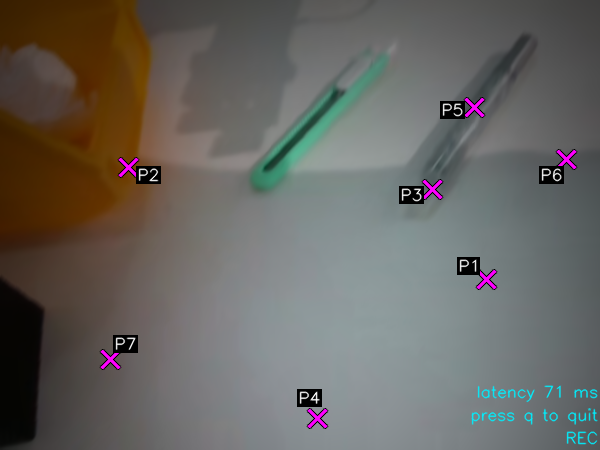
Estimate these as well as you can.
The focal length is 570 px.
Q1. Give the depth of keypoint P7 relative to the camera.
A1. approximately 28.5cm

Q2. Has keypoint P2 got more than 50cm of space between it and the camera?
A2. nope

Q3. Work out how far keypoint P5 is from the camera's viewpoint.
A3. approximately 31.1cm

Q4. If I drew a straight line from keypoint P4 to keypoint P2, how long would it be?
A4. approximately 16.1cm

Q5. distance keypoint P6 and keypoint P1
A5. approximately 8.1cm

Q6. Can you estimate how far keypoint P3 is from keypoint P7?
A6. approximately 18.5cm

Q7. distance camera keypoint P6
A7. approximately 29.3cm

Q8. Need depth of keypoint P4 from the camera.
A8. approximately 24.9cm

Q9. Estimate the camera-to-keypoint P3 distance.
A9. approximately 29.9cm

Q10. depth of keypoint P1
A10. approximately 26.7cm

